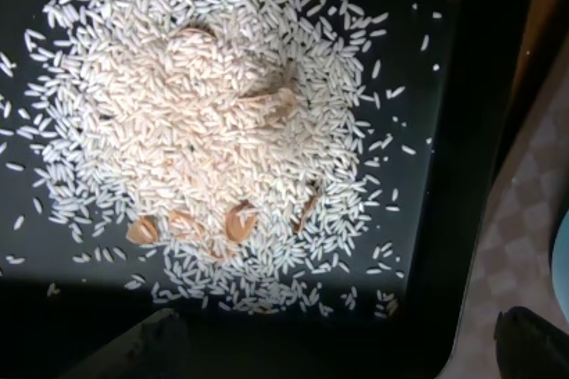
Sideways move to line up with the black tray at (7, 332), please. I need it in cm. Around 13.3 centimetres to the left.
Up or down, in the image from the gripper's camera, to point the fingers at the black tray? It has to go down to point at the black tray.
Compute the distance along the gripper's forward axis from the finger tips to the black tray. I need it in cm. 6.2 centimetres forward.
